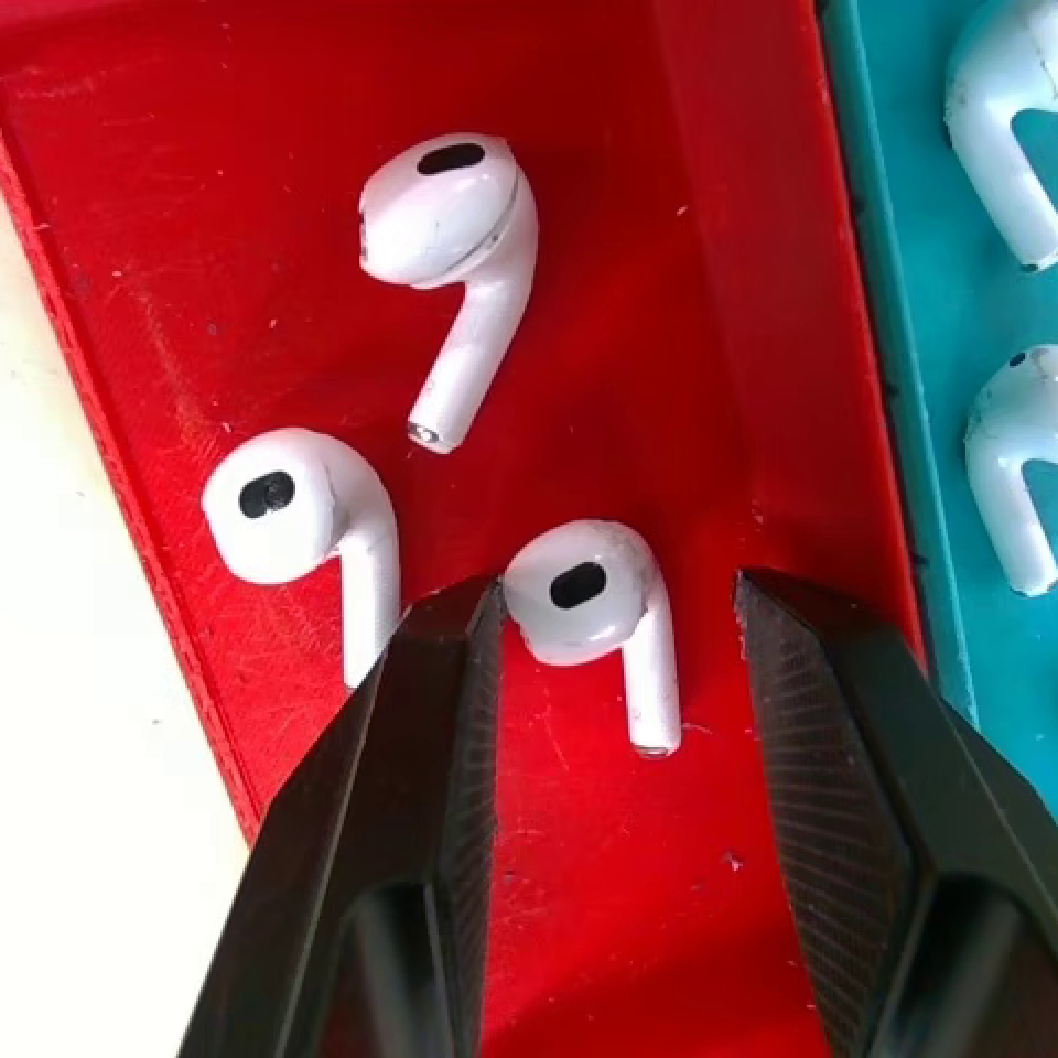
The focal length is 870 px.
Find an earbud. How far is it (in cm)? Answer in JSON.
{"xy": [446, 208], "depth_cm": 8.6}
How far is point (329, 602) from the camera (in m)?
0.108
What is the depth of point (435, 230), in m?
0.086
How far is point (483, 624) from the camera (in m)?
0.082
